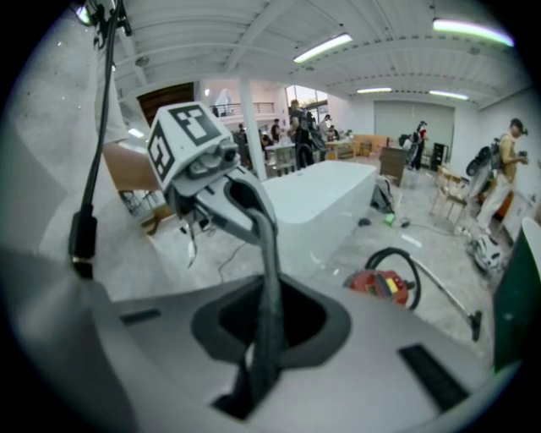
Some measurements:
(1) How far back from the lens is the spot at x=307, y=175? I need it in meters. No need to be exact.
Solution: roughly 1.2 m
(2) How far back from the lens is the spot at x=359, y=225? I need it in meters. No need to be exact.
Solution: roughly 1.3 m
(3) How far back from the lens is the spot at x=356, y=122? I need it in meters. No need to be exact.
Solution: roughly 4.4 m
